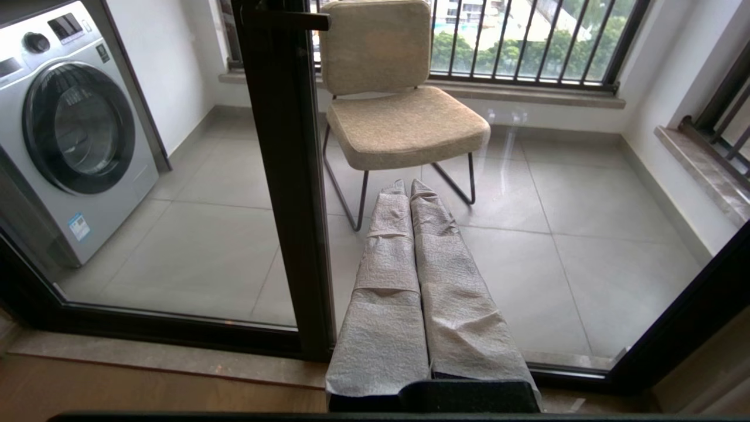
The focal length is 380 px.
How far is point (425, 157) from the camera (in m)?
1.51
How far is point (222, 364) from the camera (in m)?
1.23
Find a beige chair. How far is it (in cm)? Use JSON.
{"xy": [399, 105], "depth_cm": 177.4}
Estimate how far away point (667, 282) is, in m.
1.52
